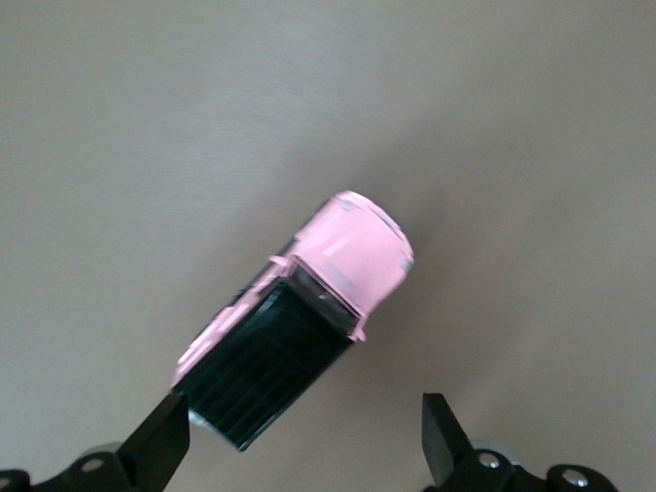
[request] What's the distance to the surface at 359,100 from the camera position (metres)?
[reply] Around 0.20 metres.
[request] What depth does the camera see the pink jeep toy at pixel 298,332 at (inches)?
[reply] Around 7 inches.
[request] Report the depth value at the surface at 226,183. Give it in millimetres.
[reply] Around 202 millimetres.
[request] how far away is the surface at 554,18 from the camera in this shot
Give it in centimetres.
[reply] Around 20 centimetres.
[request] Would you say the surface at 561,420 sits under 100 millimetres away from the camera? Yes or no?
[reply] No.
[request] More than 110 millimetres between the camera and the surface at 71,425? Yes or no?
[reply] Yes.
